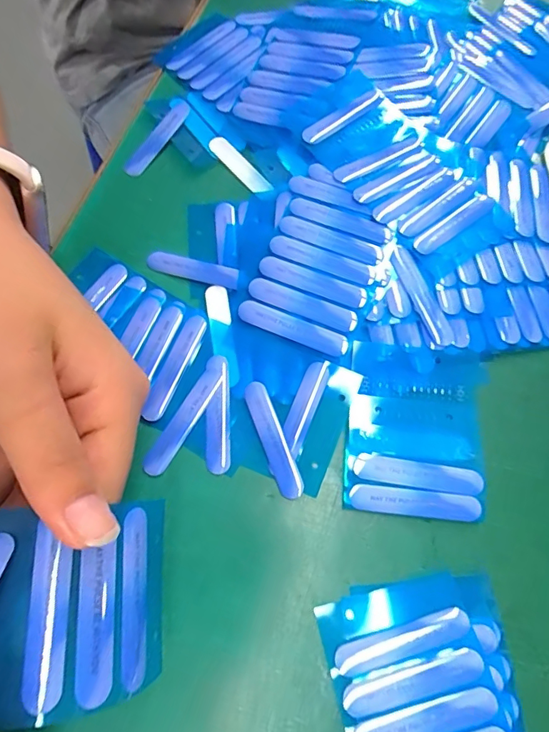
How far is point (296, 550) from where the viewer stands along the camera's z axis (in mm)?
187

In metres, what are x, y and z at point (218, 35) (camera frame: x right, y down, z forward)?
(-0.034, -0.199, 0.284)

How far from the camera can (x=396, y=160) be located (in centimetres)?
23.8

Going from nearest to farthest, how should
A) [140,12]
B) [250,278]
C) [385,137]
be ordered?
[250,278] < [385,137] < [140,12]

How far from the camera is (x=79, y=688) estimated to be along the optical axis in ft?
0.427

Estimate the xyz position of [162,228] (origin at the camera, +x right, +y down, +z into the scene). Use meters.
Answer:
(-0.057, -0.070, 0.240)

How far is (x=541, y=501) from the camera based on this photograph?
19.6 cm

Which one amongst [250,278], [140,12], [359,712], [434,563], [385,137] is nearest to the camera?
[359,712]

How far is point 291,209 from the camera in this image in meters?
0.230

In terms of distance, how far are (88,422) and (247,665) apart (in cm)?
10.7

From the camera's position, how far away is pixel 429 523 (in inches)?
7.50

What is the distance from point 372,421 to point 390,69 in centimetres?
19.7

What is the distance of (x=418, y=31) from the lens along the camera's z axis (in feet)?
0.891

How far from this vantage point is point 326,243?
0.726 feet

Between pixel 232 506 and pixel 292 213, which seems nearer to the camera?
pixel 232 506

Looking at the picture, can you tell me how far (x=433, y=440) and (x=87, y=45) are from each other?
56.3 centimetres

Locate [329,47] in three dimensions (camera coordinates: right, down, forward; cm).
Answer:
(3.1, -17.9, 26.5)

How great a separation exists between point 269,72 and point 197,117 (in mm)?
48

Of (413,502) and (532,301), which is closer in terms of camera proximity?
(413,502)

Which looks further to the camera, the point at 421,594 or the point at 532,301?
the point at 532,301

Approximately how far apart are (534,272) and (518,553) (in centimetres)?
13.0

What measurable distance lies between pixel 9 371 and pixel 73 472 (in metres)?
0.032

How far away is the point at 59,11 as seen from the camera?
1.736 ft
